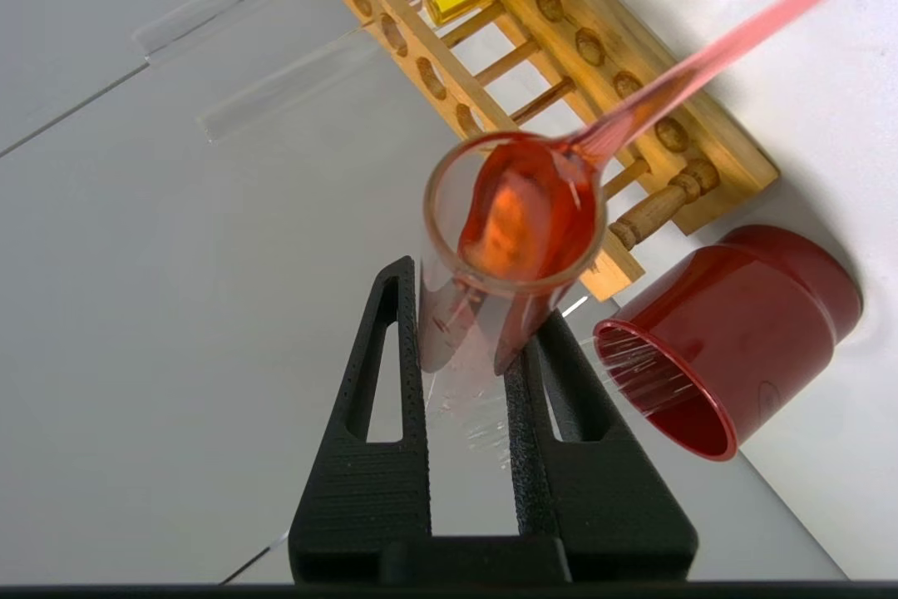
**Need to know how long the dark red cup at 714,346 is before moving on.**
I'd guess 11.4 centimetres.

